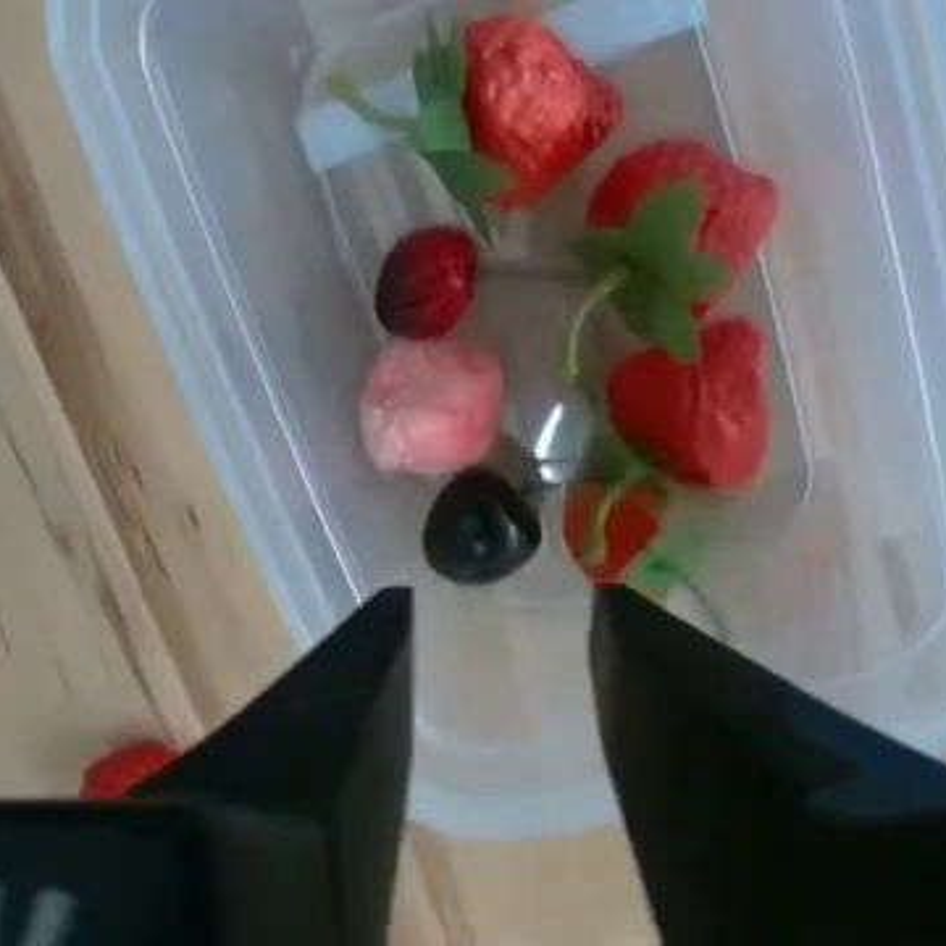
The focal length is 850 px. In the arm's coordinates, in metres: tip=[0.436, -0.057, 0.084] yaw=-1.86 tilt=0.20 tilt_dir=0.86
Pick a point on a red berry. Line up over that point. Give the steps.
Red berry: at (424, 292)
Going straight down, the gripper lands at: (549, 464)
Gap right in the picture ≈ -0.025 m
Gap up in the picture ≈ 0.036 m
Picture right, in the arm's axes = (cos(yaw), sin(yaw)) = (cos(-1.86), sin(-1.86)) = (-0.285, -0.958)
Picture up, in the arm's axes = (-sin(yaw), cos(yaw)) = (0.958, -0.285)
Move = gap right × picture right + gap up × picture up = -0.025 × (-0.285, -0.958) + 0.036 × (0.958, -0.285) = (0.042, 0.014) m
Target = tip + move = (0.436, -0.057) + (0.042, 0.014) = (0.478, -0.043) m
Length of the move = √(0.042² + 0.014²) = 0.044 m
Lined up before moving (within 0.02 m)? 0.044 ≥ 0.02, so no
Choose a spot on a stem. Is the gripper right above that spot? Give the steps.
Stem: at (616, 277)
Going straight down, the gripper lands at: (549, 464)
Gap right in the picture ≈ 0.011 m
Gap up in the picture ≈ 0.040 m
Picture right, in the arm's axes = (cos(yaw), sin(yaw)) = (cos(-1.86), sin(-1.86)) = (-0.285, -0.958)
Picture up, in the arm's axes = (-sin(yaw), cos(yaw)) = (0.958, -0.285)
Move = gap right × picture right + gap up × picture up = 0.011 × (-0.285, -0.958) + 0.040 × (0.958, -0.285) = (0.035, -0.022) m
Target = tip + move = (0.436, -0.057) + (0.035, -0.022) = (0.471, -0.079) m
Length of the move = √(0.035² + (-0.022)²) = 0.041 m
Lined up (within 0.02 m)? 0.041 ≥ 0.02, so no
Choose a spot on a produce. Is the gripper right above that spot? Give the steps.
Produce: at (429, 408)
Going straight down, the gripper lands at: (549, 464)
Gap right in the picture ≈ -0.024 m
Gap up in the picture ≈ 0.014 m
Picture right, in the arm's axes = (cos(yaw), sin(yaw)) = (cos(-1.86), sin(-1.86)) = (-0.285, -0.958)
Picture up, in the arm's axes = (-sin(yaw), cos(yaw)) = (0.958, -0.285)
Move = gap right × picture right + gap up × picture up = -0.024 × (-0.285, -0.958) + 0.014 × (0.958, -0.285) = (0.020, 0.019) m
Target = tip + move = (0.436, -0.057) + (0.020, 0.019) = (0.456, -0.038) m
Length of the move = √(0.020² + 0.019²) = 0.028 m
Lined up (within 0.02 m)? 0.028 ≥ 0.02, so no
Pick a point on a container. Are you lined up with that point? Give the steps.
Container: at (878, 579)
Going straight down, the gripper lands at: (549, 464)
Gap right in the picture ≈ 0.074 m
Gap up in the picture ≈ -0.027 m
Picture right, in the arm's axes = (cos(yaw), sin(yaw)) = (cos(-1.86), sin(-1.86)) = (-0.285, -0.958)
Picture up, in the arm's axes = (-sin(yaw), cos(yaw)) = (0.958, -0.285)
Move = gap right × picture right + gap up × picture up = 0.074 × (-0.285, -0.958) + (-0.027) × (0.958, -0.285) = (-0.047, -0.063) m
Target = tip + move = (0.436, -0.057) + (-0.047, -0.063) = (0.389, -0.120) m
Length of the move = √((-0.047)² + (-0.063)²) = 0.079 m
Lined up (within 0.02 m)? 0.079 ≥ 0.02, so no
